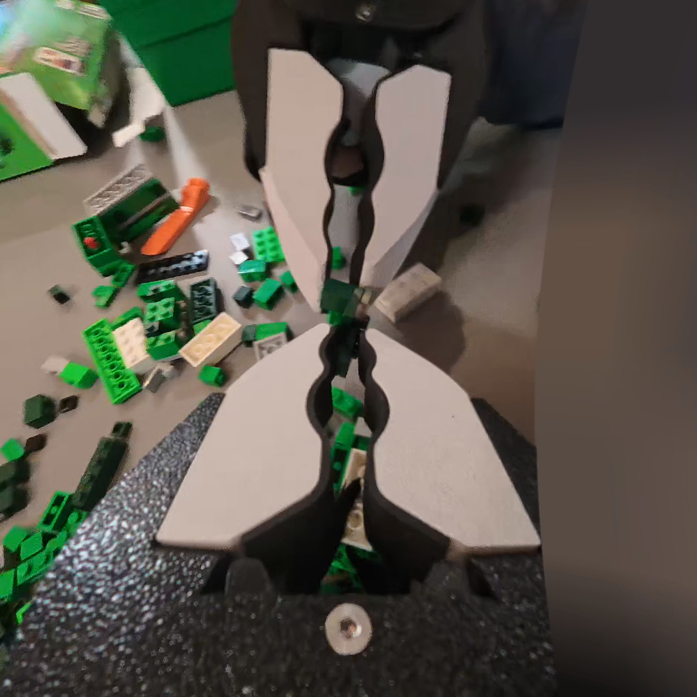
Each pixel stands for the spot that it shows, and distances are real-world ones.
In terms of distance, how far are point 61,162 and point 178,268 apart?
0.233m

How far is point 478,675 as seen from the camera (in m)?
0.045

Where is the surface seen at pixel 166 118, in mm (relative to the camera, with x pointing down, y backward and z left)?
(-218, -375, 175)

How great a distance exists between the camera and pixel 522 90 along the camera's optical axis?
0.235 m

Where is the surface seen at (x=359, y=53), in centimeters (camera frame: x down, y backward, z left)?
(-11.3, -15.2, -0.4)

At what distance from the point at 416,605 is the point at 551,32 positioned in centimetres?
27.8

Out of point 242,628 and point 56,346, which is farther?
point 56,346

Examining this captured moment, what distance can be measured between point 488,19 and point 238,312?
0.658ft

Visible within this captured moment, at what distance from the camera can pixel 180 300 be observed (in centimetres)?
23.1

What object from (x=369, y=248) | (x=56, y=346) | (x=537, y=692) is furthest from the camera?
(x=56, y=346)

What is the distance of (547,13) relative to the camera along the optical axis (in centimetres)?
20.8

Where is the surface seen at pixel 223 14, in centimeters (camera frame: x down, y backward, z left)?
(-27.7, -33.0, 10.4)

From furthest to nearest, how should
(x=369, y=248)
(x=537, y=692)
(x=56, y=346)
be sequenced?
(x=56, y=346) → (x=369, y=248) → (x=537, y=692)

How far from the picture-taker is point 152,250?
263 mm

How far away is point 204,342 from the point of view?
0.207 metres

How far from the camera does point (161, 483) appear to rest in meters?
0.072

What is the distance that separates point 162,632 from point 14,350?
0.896 feet

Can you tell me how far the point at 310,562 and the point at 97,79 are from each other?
45.4cm

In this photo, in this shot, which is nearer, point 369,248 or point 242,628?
point 242,628

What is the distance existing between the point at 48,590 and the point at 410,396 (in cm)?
7.6

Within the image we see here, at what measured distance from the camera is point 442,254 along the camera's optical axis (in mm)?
223

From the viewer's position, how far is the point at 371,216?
145mm

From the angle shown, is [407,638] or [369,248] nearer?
[407,638]
